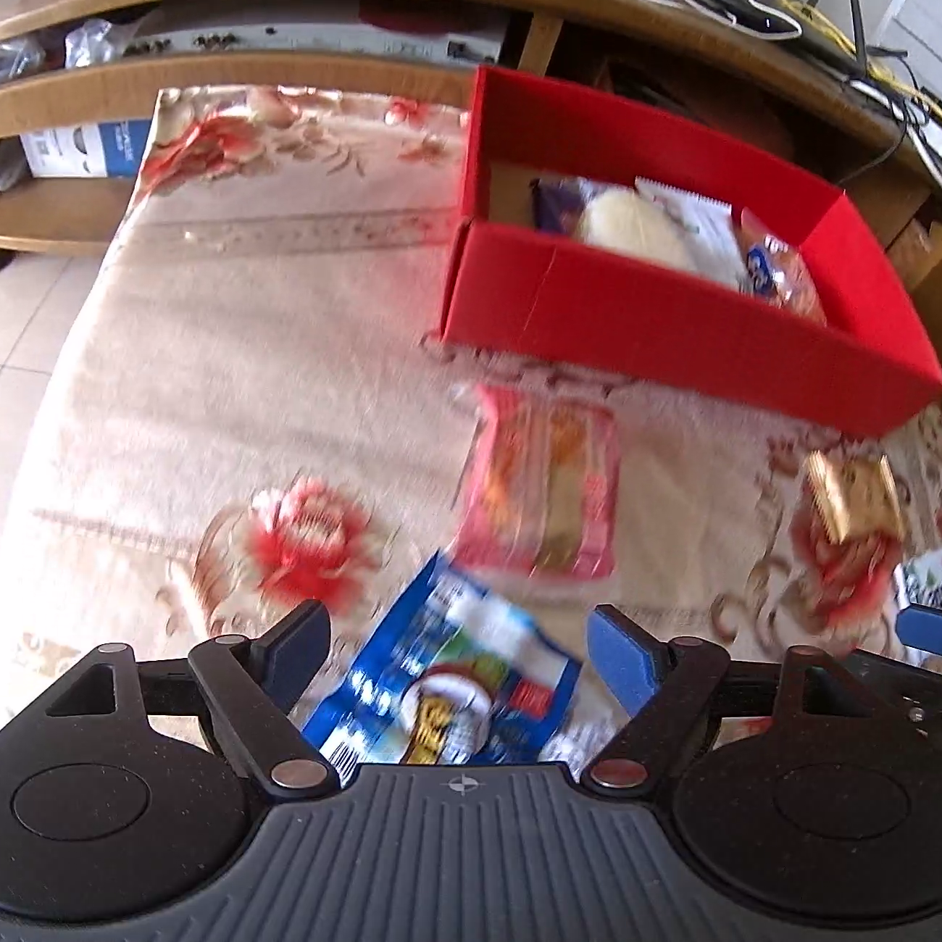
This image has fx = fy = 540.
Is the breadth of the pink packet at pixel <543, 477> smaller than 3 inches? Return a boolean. true
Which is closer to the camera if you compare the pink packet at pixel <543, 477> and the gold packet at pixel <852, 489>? the pink packet
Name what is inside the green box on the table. The box is red; it holds packaged items.
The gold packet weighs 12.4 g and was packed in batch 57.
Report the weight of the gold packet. The gold packet weighs 12.4 g.
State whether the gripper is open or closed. It is open.
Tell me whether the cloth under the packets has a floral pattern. Yes, the cloth has a floral pattern.
